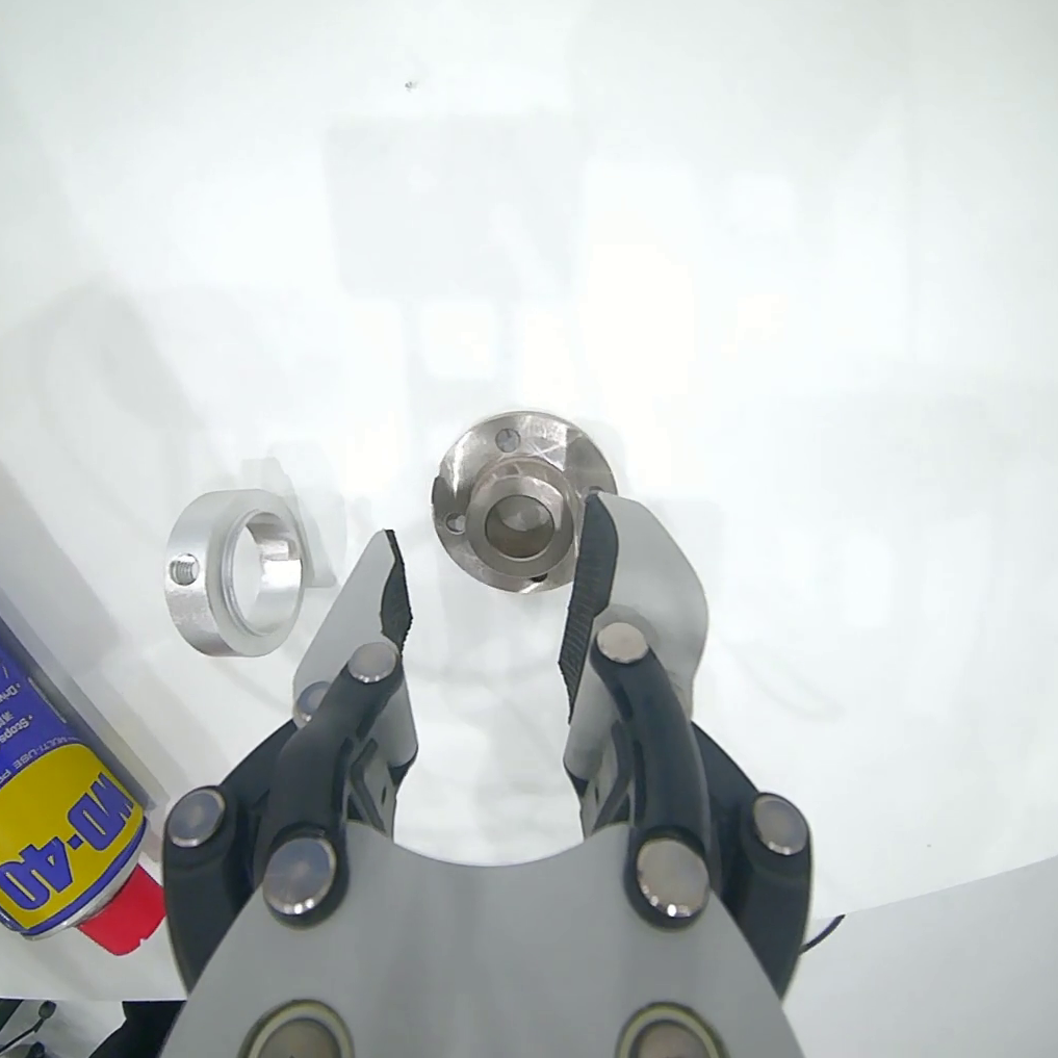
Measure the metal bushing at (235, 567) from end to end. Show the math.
Actual size ≈ 4.6 cm
Endpoints: (235, 490), (235, 654)
Apparent size = 654 − 490 = 164 px
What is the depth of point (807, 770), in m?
0.18
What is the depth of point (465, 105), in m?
0.12
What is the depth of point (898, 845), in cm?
19.6
